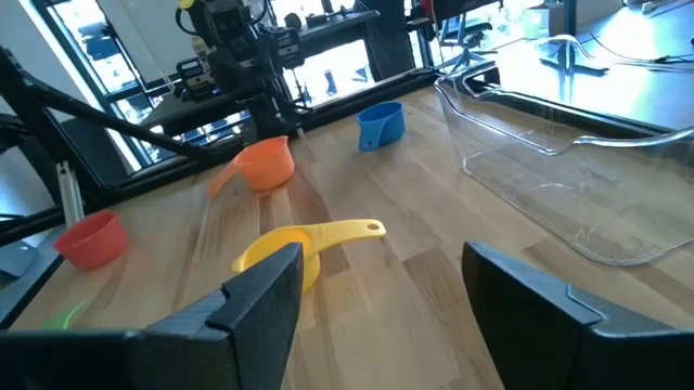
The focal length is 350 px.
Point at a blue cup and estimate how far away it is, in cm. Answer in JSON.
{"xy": [382, 118], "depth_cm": 51.6}
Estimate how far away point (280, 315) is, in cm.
8.0
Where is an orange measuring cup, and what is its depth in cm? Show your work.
Location: (264, 163)
Endpoints: (215, 177), (292, 158)
Size in pixels = sqrt((292 - 215)^2 + (177 - 158)^2) = 79 px
True size ≈ 11.7 cm
Distance = focal length * true size / size in pixels = 350 * 11.7 / 79 = 51.8 cm
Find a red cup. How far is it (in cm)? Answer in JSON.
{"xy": [92, 243], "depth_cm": 46.2}
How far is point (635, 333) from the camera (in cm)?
5.5
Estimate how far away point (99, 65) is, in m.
2.877
